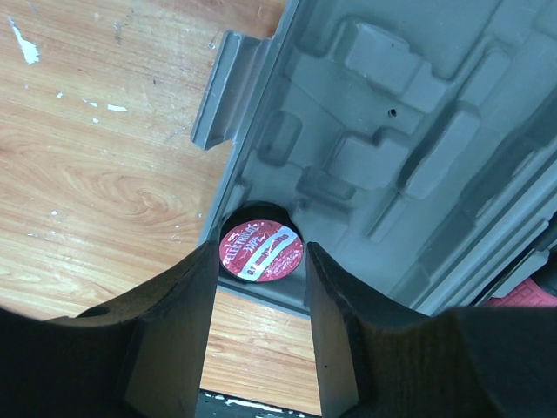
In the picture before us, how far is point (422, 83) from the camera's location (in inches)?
5.21

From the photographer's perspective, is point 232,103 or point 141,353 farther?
point 232,103

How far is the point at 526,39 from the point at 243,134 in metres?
0.115

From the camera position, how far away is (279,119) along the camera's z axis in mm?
142

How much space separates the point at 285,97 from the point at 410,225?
0.287ft

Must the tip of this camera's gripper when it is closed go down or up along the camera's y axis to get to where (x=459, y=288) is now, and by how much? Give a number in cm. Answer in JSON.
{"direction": "down", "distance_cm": 2.4}

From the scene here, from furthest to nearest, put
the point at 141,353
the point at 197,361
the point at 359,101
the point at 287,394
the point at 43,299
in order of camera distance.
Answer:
the point at 287,394, the point at 43,299, the point at 359,101, the point at 197,361, the point at 141,353

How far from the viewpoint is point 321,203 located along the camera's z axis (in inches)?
6.48

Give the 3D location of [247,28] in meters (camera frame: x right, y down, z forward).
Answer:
(-0.012, -0.073, 0.137)

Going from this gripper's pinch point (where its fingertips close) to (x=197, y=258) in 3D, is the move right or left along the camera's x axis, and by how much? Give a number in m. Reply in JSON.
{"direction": "left", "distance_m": 0.022}

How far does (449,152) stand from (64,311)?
25.7cm

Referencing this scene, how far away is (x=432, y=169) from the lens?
0.490 ft

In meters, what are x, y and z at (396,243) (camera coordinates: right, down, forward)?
(0.062, 0.019, 0.174)

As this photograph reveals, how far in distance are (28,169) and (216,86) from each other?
129mm

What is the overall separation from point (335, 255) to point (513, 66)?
11.2cm

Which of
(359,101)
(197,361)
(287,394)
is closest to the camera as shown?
(197,361)

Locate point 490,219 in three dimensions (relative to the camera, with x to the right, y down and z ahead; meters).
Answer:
(0.103, 0.006, 0.161)

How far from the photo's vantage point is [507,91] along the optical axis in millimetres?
137

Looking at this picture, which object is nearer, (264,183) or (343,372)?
(343,372)

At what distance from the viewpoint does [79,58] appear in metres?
0.147

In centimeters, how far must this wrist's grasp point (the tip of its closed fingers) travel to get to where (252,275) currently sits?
2.7

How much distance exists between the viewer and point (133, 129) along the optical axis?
0.532 feet

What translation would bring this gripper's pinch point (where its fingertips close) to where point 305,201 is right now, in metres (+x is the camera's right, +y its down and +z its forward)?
(0.021, -0.022, 0.016)

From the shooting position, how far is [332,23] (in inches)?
4.99

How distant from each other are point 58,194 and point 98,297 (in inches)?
3.08

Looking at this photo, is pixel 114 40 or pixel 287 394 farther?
pixel 287 394

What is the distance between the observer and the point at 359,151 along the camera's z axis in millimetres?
144
